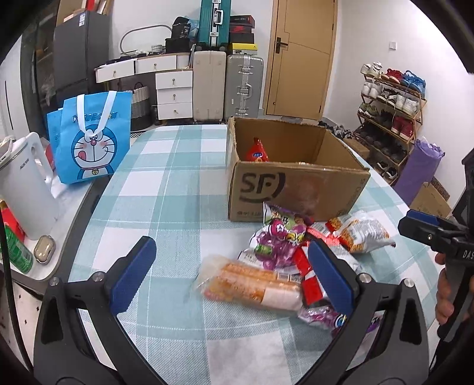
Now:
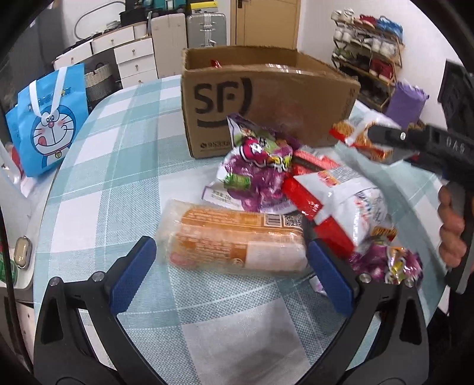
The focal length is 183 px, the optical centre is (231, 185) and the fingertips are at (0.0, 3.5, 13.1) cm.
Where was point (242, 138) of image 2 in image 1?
[271, 219]
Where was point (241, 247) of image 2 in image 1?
[261, 290]
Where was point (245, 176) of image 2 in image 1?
[269, 246]
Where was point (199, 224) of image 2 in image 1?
[235, 272]
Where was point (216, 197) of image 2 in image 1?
[247, 259]
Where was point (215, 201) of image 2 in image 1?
[246, 261]
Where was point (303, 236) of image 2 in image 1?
[301, 288]
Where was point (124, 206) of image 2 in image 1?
[170, 248]
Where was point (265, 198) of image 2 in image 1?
[279, 262]
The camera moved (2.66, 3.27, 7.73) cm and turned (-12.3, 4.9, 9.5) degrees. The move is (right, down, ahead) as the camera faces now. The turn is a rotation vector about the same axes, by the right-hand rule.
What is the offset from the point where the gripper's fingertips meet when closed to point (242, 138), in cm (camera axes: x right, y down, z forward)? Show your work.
In image 1: (271, 219)
Lens distortion: small
Corrected for the turn = (271, 219) rotated by (12.3, -4.9, -9.5) degrees = (256, 174)
Parallax in y = 174 − 138 = 36 px
Pixels from centre = 174 − 185 = -11 px
Depth = (focal length × move down − pixels from centre × move ahead) / parallax = (183 × 3.27 − (-11) × 7.73) / 36 = (598.41 − (-85.03)) / 36 = 683.44 / 36 = 19.0 cm
Right of the camera ≈ 1.2 cm
Down from the camera ≈ -5.1 cm
Offset = (right, down, depth) − fingertips = (1.2, -5.1, 19.0) − (0.0, 3.5, 13.1) = (1.2, -8.6, 5.9) cm
Is that point where the fingertips would close? no
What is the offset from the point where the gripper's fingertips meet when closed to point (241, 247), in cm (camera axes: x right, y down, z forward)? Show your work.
In image 1: (261, 290)
Lens distortion: too large to triangulate
Estimated depth ≈ 13.6 cm
Right of the camera ≈ 0.8 cm
Down from the camera ≈ 4.8 cm
Offset = (right, down, depth) − fingertips = (0.8, 4.8, 13.6) − (0.0, 3.5, 13.1) = (0.8, 1.3, 0.5) cm
Is that point where the fingertips would close? maybe
